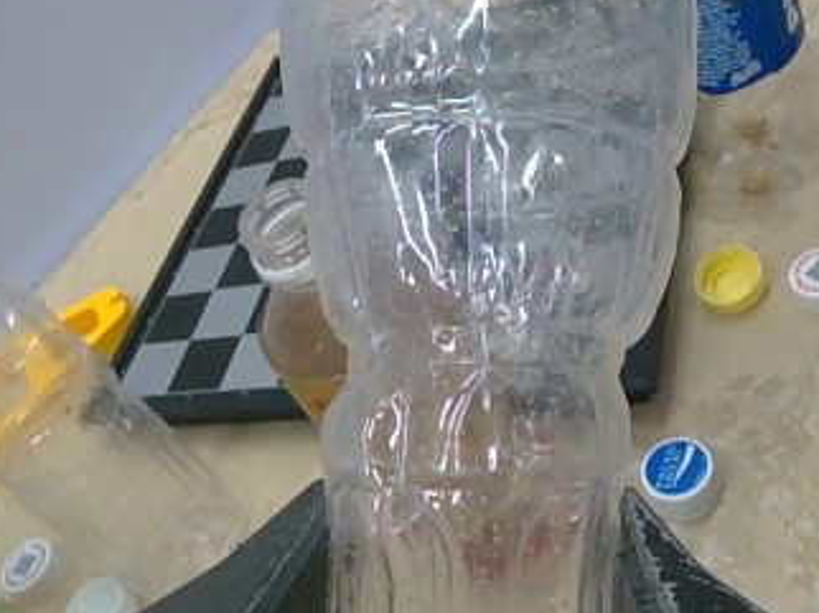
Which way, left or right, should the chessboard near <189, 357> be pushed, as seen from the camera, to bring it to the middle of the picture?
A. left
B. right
B. right
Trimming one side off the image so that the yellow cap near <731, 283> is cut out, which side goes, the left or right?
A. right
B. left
A. right
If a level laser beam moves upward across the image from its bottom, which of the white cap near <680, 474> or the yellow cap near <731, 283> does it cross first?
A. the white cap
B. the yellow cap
A. the white cap
